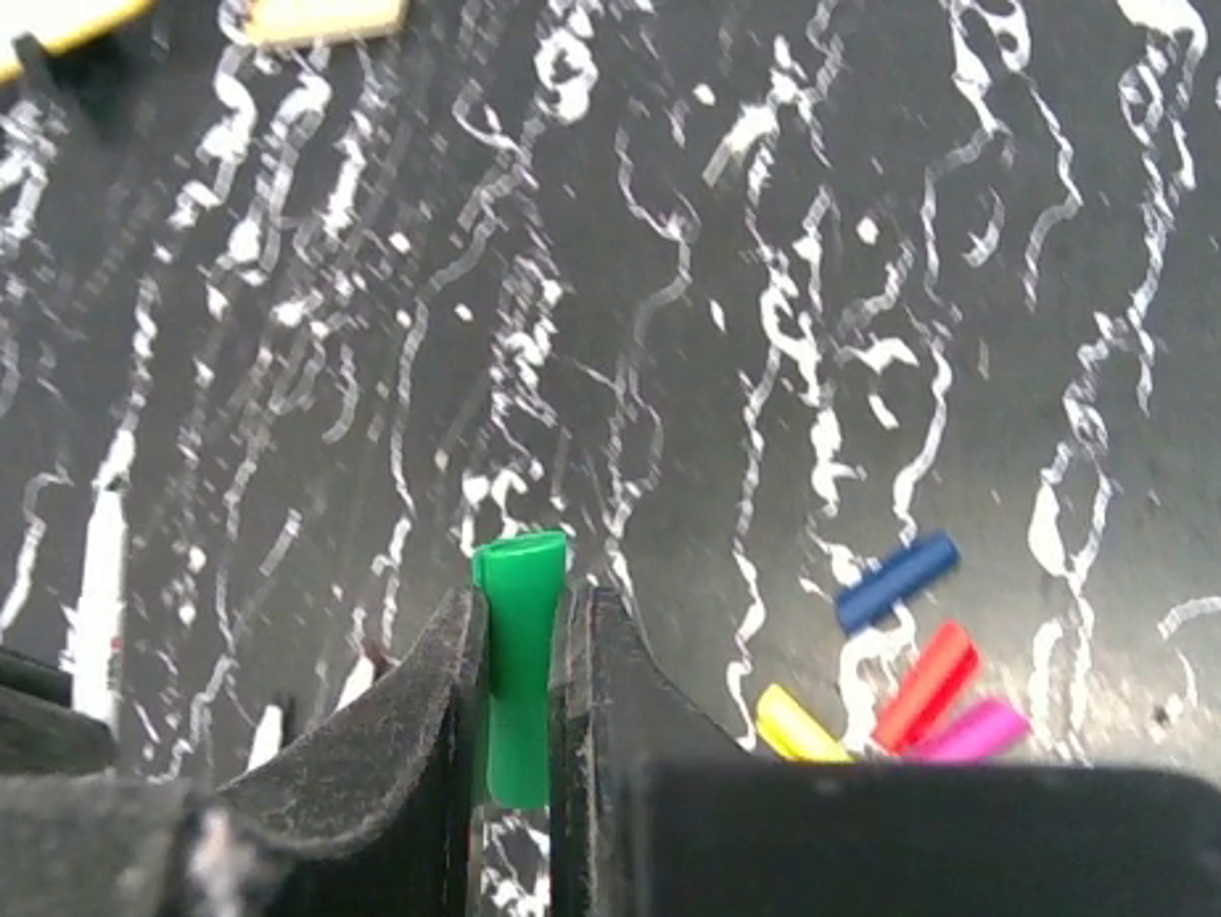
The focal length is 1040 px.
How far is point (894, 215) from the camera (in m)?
0.360
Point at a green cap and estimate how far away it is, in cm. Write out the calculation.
Pixel: (519, 572)
Edge pixels: (520, 537), (520, 807)
Apparent span = 807 - 537 = 270 px
True span ≈ 4.1 cm
Depth = focal length × true span / apparent span = 1040 × 4.1 / 270 = 15.8 cm
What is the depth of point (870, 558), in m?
0.329
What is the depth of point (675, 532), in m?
0.354
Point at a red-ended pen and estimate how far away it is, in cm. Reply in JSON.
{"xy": [947, 664], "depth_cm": 30.3}
